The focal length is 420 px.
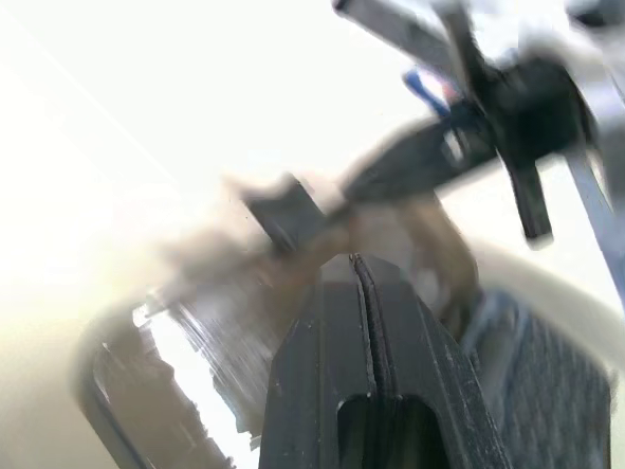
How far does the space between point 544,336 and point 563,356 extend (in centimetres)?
1.6

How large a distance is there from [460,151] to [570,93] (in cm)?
4.5

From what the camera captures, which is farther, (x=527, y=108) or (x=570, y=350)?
(x=570, y=350)

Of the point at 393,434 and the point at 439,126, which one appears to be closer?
the point at 393,434

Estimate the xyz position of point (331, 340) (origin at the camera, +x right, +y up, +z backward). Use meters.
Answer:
(0.003, -0.017, -0.065)

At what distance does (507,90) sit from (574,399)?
18.3cm

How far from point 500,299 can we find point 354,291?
22.5 cm

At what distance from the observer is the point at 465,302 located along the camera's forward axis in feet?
0.850

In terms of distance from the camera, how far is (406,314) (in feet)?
0.231

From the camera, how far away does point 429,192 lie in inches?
7.46

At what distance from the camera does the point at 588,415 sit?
9.12 inches

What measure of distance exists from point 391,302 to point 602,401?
252mm

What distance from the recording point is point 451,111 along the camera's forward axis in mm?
180

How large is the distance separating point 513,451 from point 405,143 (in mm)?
152

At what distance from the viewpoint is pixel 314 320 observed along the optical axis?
70mm

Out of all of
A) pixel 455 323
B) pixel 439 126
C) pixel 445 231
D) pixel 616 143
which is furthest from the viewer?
pixel 445 231

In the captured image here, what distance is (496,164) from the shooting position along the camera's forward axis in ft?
0.605

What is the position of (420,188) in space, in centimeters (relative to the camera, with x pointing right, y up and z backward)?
(4.8, 2.0, -18.7)

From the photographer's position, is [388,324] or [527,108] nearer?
[388,324]

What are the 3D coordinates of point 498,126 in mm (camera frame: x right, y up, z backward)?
(76, 44, -169)

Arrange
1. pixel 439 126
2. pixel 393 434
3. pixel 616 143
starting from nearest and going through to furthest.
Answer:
pixel 393 434
pixel 616 143
pixel 439 126

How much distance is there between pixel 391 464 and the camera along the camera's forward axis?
0.063m

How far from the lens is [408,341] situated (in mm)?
65
